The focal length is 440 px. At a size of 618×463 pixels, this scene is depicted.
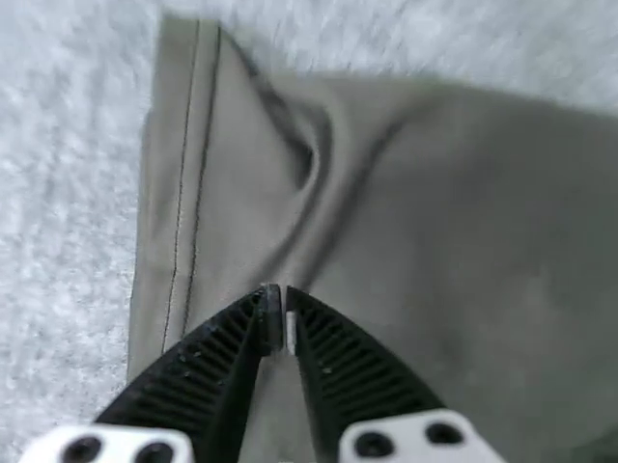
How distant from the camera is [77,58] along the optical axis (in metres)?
0.153

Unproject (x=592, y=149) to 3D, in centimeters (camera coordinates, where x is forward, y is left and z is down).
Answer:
(16.5, -11.0, -2.9)

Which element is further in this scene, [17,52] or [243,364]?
[17,52]

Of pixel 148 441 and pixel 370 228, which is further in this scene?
pixel 370 228

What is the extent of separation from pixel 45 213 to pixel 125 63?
0.206ft

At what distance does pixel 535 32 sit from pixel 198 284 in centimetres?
15.6

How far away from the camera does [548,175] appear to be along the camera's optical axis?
0.550 feet

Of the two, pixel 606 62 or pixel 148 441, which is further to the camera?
pixel 606 62

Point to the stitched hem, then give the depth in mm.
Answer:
(179,174), 157 mm

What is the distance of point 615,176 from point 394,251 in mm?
88

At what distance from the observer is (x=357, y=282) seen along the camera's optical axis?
17.4cm

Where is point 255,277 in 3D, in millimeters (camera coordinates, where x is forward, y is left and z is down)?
(165, 16, 19)

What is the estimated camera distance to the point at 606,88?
0.167 m

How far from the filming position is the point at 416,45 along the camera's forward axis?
6.30 inches

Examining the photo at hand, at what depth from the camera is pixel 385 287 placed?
17.6 centimetres

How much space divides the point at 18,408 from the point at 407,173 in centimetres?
18.4

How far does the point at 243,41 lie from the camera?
156mm

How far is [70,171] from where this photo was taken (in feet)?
0.529
